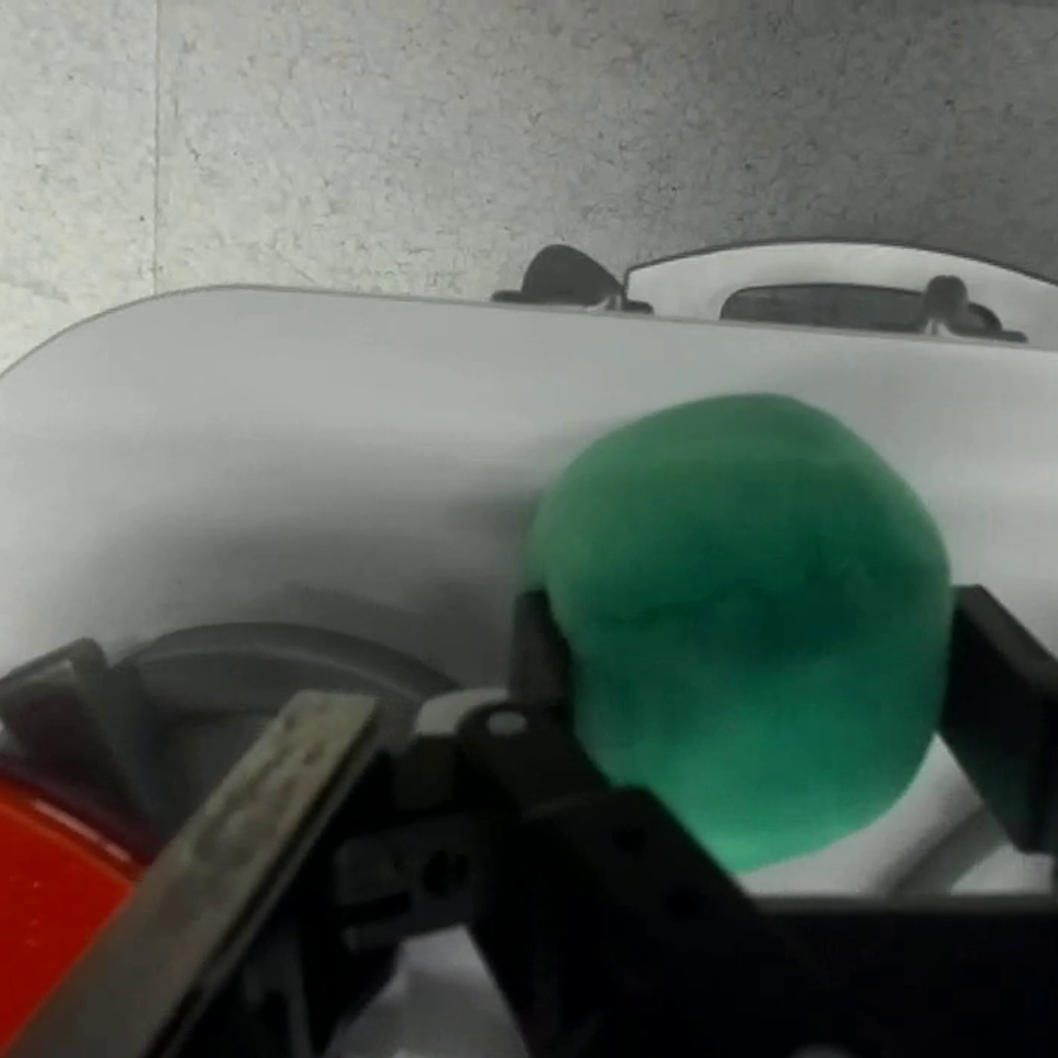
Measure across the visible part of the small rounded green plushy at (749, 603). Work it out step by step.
Physical size ≈ 6.7 cm
Edges: (682, 404), (830, 844)
Size in pixels = √((830 − 682)² + (844 − 404)²) = 464 px
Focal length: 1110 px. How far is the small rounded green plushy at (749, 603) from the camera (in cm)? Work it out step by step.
Depth = focal length × physical size / size in pixels = 1110 × 6.7 / 464 = 16.0 cm
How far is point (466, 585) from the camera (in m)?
0.184
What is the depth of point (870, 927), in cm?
9.4
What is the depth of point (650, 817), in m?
0.099
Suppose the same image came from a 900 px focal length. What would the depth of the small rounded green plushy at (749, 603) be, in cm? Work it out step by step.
Depth = focal length × physical size / size in pixels = 900 × 6.7 / 464 = 13.0 cm
